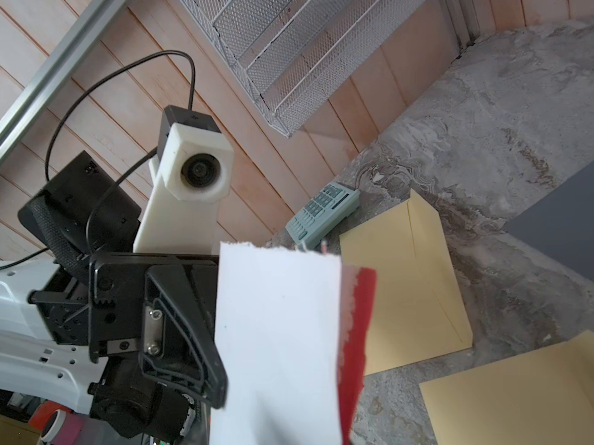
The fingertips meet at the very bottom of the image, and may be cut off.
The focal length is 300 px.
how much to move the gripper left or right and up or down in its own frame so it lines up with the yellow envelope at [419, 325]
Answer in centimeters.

Shift 15.3 centimetres right and 10.1 centimetres down.

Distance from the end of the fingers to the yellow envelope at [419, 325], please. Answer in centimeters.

My estimate: 26.6 centimetres.

